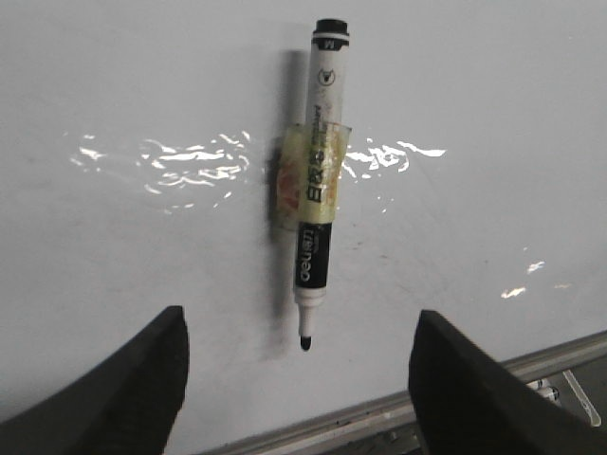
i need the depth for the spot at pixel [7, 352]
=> 17.9 centimeters
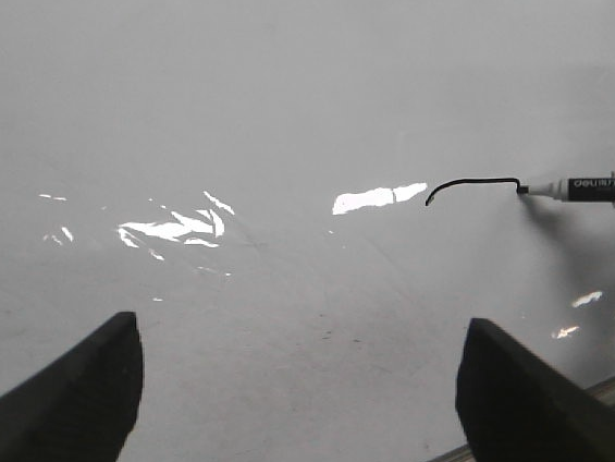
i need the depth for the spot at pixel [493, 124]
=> 32.6 centimeters
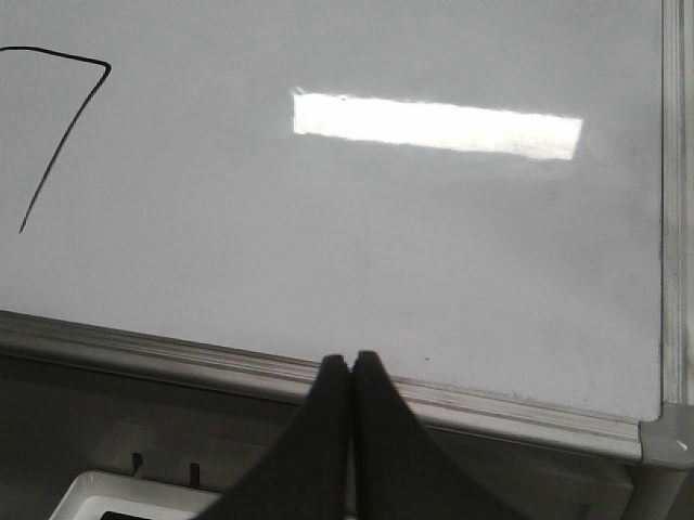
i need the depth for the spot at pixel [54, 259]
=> 29.4 centimeters
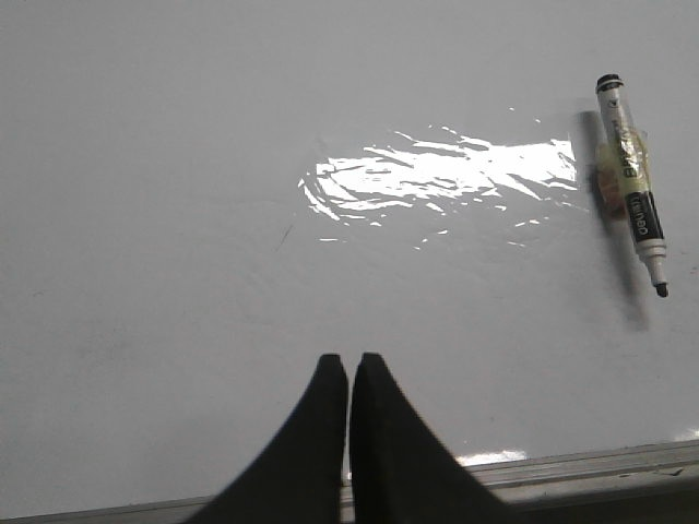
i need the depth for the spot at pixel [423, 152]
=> 33.2 centimeters
